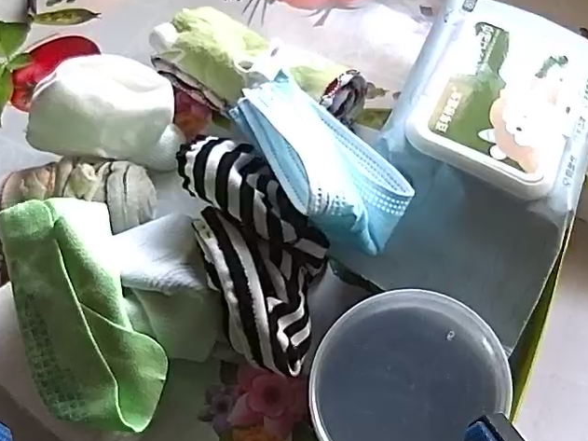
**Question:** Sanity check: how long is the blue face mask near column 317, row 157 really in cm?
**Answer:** 8.4 cm or so.

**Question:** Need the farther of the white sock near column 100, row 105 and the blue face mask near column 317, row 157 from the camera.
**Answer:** Looks like the white sock.

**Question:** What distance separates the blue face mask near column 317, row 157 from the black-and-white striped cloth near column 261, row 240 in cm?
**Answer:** Just about 4.6 cm.

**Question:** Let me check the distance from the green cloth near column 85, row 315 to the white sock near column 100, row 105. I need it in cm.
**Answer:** Just about 9.5 cm.

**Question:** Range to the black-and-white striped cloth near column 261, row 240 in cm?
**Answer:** It's about 22.6 cm away.

